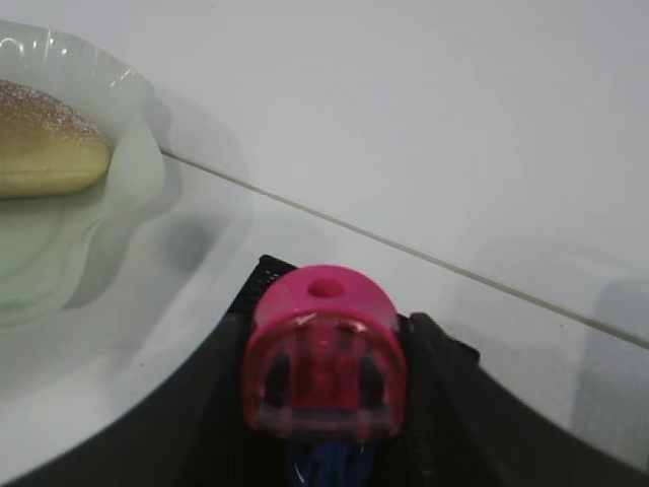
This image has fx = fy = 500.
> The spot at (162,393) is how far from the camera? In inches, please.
3.3 inches.
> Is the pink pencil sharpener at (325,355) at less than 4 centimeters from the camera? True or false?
False.
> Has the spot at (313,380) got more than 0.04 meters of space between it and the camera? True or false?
True.
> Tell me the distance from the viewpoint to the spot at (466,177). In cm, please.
33.3 centimeters.
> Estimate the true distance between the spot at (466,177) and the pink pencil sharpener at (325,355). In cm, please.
26.0 centimeters.
